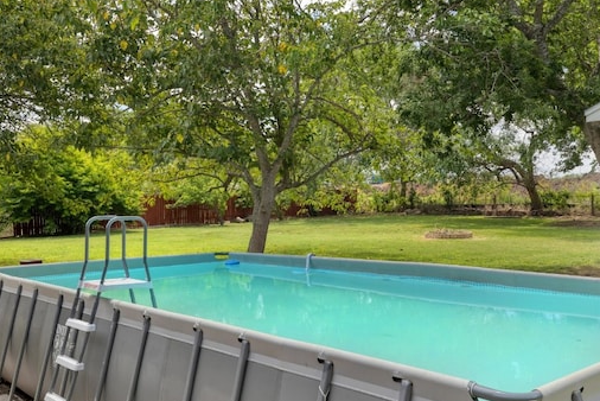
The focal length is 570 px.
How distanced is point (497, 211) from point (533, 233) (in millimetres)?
6946

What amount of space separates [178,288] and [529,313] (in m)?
3.90

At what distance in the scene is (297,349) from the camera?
90.7 inches

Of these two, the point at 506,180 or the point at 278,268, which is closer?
the point at 278,268

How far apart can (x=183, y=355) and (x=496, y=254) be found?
1063 cm

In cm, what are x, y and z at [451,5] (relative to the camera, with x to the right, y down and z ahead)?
(236, -305, 885)

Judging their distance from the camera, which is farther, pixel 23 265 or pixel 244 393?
pixel 23 265

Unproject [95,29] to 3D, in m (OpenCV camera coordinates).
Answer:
(-3.11, -2.60, 8.75)

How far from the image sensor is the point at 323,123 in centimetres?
1063

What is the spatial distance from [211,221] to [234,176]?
12516mm

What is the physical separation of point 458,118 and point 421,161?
172 cm

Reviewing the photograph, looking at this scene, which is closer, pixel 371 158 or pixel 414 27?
pixel 414 27

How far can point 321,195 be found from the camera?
47.9 feet

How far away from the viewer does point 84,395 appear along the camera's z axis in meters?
3.55

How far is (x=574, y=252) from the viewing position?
12.4 meters

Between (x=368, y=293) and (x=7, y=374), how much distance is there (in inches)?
139

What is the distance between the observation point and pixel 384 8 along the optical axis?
920 centimetres

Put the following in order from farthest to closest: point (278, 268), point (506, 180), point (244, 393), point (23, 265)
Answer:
1. point (506, 180)
2. point (278, 268)
3. point (23, 265)
4. point (244, 393)

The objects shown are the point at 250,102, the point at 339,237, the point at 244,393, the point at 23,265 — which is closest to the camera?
the point at 244,393

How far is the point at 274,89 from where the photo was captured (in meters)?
8.99

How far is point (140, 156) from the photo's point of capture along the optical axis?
9712 mm

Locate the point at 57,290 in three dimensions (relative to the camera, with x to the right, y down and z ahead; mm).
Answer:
(-1692, 626, 4008)

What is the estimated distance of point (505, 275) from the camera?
17.3 feet
